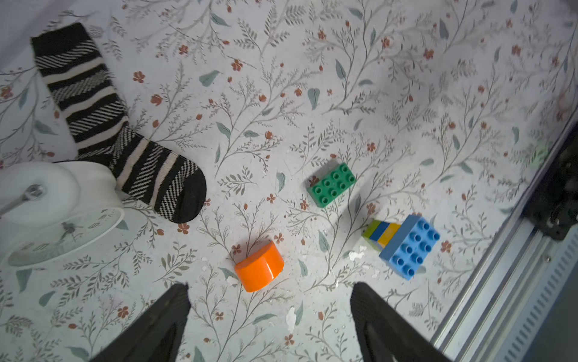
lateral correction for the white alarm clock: left
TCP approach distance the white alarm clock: 78 millimetres
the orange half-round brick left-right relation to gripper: left
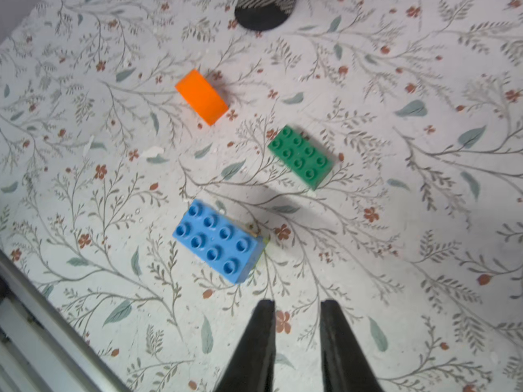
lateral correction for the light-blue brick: left
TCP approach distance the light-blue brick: 91 millimetres
